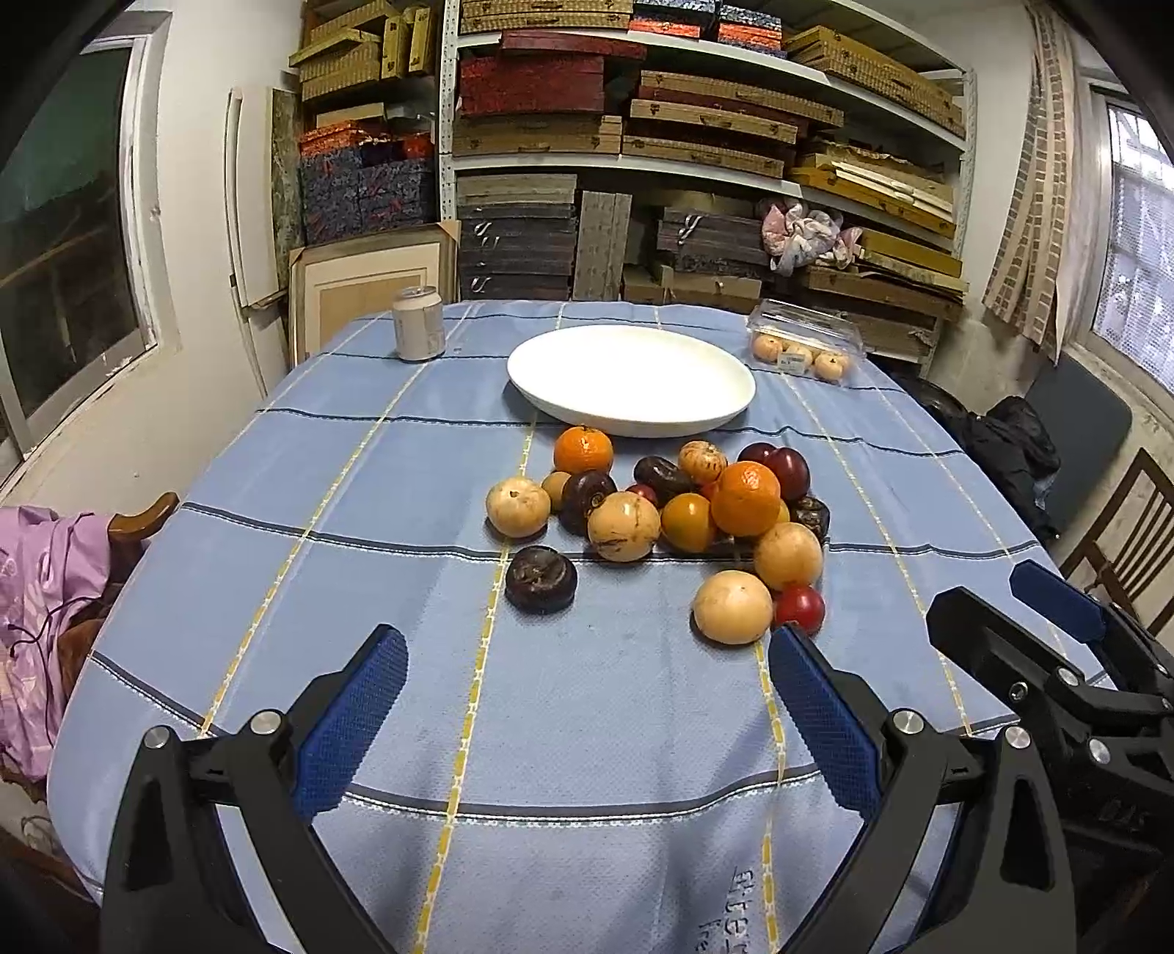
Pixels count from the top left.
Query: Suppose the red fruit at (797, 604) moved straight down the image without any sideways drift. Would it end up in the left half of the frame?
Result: no
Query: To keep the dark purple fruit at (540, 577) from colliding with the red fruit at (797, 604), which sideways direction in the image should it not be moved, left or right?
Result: right
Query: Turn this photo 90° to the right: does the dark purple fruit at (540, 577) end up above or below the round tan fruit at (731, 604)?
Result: above
